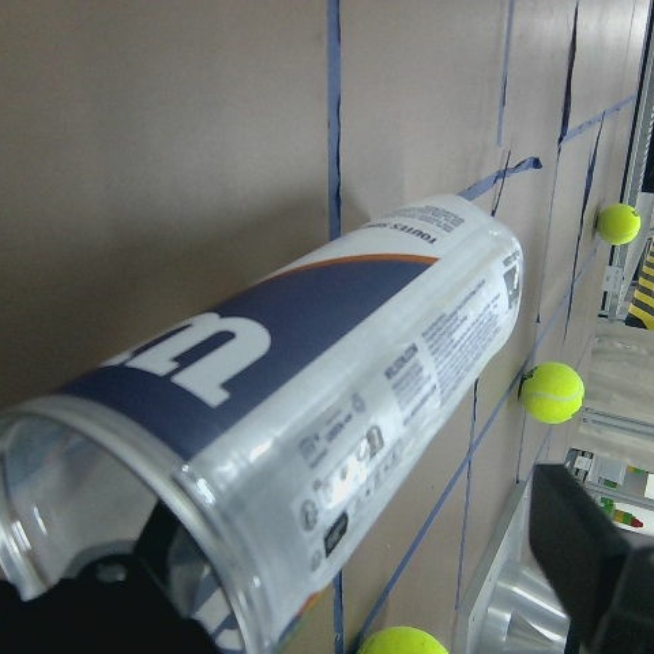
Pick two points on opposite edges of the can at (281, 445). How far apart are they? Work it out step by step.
Real size ≈ 6.7 cm
Opposite edges: (211, 310), (343, 564)
Size in pixels = sqrt((343 - 211)^2 + (564 - 310)^2) = 286 px
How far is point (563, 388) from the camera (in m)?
0.669
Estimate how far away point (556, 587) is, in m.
0.130
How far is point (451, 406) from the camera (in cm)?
19.9
